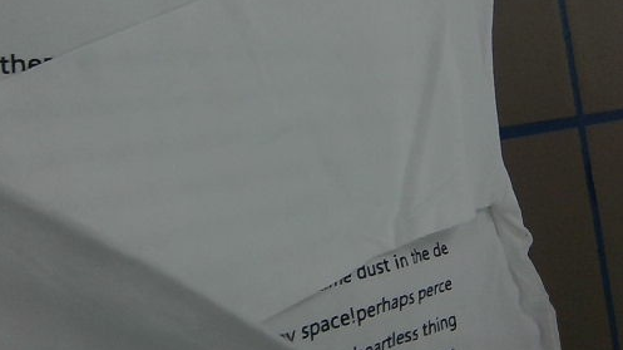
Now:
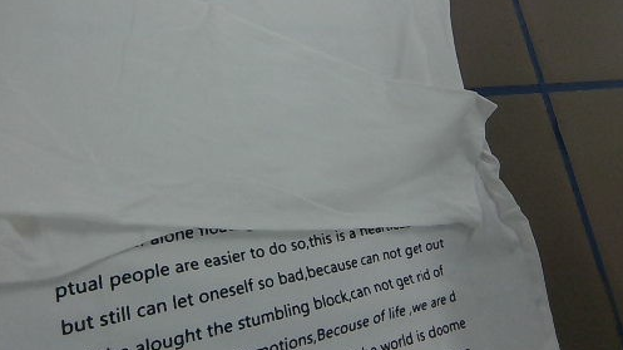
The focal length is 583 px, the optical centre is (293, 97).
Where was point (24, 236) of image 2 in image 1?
out of view
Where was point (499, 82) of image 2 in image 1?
[533, 116]
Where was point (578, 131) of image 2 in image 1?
[611, 175]
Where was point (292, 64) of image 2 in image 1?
[288, 110]
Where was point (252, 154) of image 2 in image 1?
[223, 256]
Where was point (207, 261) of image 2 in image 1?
out of view
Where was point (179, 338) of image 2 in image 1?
out of view
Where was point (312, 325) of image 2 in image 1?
out of view
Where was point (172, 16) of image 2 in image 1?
[112, 40]
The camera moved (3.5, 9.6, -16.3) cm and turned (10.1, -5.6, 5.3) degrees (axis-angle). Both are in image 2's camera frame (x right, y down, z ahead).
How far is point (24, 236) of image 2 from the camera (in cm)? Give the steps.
Same point in image 1: out of view, so can't triangulate
Estimated depth ≈ 36.7 cm
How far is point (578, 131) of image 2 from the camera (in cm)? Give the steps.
Same point in image 1: (611, 175)
Lens distortion: small
Corrected for the turn = (611, 175) rotated by (-10.1, 5.6, -5.3) degrees = (715, 256)
Parallax in x = 715 − 578 = 137 px
Pixels from centre = 715 − 293 = 422 px
Depth = (focal length × move right − pixels from centre × move ahead) ÷ parallax = (583 × 3.5 − 422 × (-16.3)) ÷ 137 = (2040.5 − (-6878.6)) ÷ 137 = 8919.1 ÷ 137 = 65.1 cm
